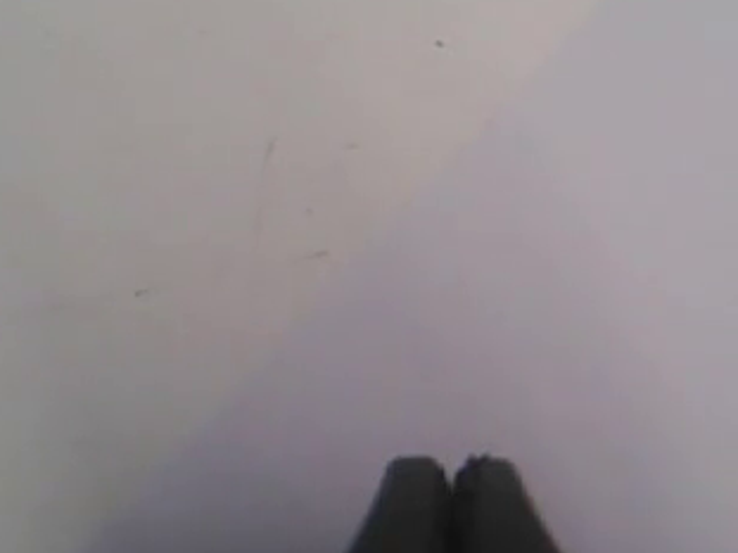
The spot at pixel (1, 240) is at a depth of 13.7 cm.
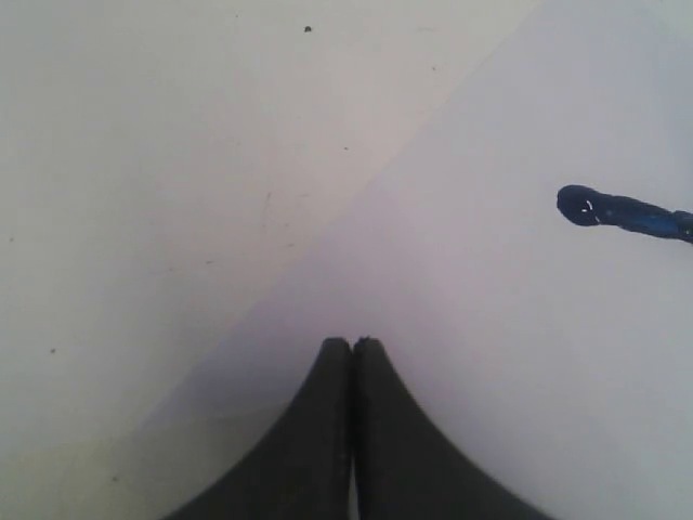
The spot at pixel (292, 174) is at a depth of 16.0 cm.
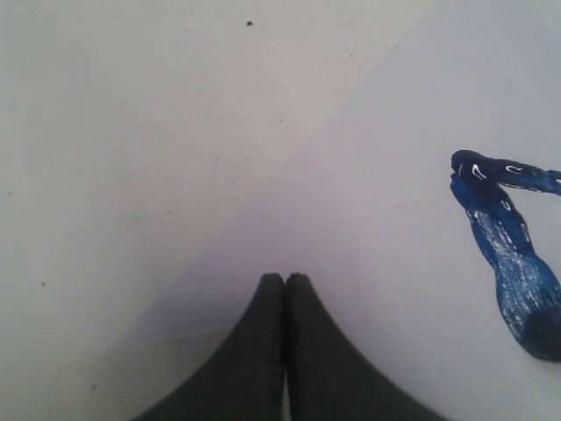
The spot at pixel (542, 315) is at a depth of 17.3 cm.
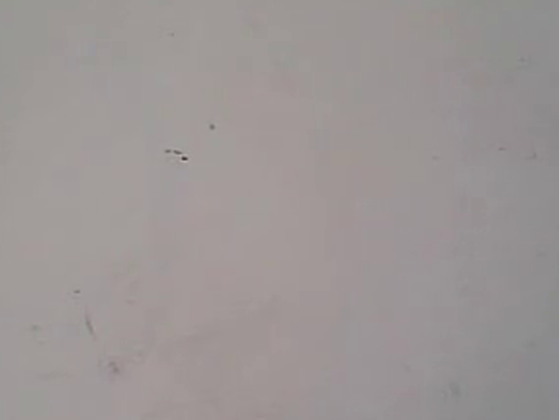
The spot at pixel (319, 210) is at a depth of 28.1 cm.
